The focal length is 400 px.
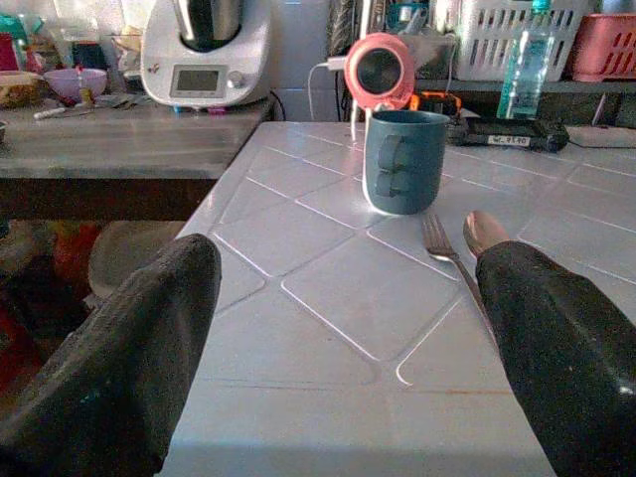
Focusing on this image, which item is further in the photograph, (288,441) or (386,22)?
(386,22)

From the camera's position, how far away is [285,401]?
0.192 metres

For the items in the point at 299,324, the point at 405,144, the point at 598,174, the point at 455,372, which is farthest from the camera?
the point at 598,174

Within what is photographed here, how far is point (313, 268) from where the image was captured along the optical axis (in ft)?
0.994

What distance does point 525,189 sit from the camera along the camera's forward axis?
474 mm

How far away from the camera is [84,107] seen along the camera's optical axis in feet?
3.037

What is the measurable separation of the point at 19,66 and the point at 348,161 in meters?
0.991

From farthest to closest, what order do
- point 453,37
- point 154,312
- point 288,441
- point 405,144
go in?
point 453,37
point 405,144
point 288,441
point 154,312

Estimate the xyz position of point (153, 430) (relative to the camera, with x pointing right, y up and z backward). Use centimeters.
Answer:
(-2.8, -3.3, -6.6)

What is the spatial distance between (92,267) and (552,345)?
3.857 feet

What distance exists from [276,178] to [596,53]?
0.700m

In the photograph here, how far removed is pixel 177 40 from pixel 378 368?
0.919m

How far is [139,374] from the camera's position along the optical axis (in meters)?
0.060

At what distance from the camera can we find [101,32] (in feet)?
3.457

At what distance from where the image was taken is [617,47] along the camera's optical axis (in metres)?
0.759

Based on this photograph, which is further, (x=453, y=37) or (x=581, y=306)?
(x=453, y=37)

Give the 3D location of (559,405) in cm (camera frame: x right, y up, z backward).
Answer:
(4.1, -3.0, -6.9)

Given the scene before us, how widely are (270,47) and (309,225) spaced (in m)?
0.670

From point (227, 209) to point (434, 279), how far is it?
0.729 ft

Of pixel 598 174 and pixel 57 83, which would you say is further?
pixel 57 83

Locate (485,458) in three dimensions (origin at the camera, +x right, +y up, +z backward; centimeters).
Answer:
(7.0, -9.6, -16.9)

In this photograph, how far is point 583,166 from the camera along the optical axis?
1.853ft

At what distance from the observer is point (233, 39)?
89.4 cm
